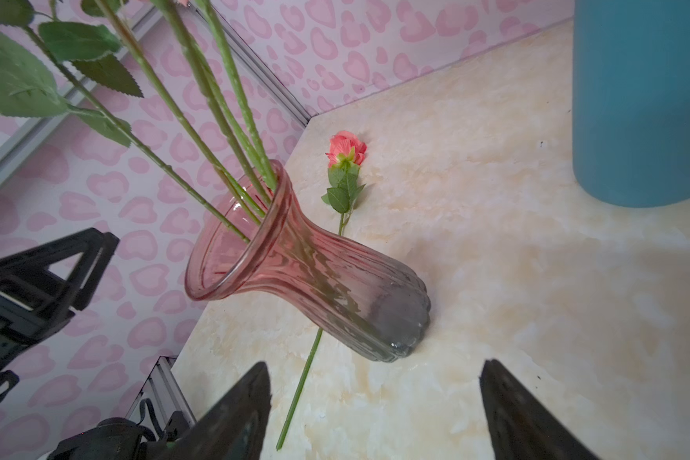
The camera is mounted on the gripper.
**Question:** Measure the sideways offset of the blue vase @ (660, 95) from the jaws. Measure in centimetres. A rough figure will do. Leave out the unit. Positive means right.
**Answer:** +17

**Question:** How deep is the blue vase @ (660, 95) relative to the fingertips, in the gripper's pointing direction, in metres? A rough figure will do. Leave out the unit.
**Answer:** 0.11

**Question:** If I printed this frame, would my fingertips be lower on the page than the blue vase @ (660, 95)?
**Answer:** yes

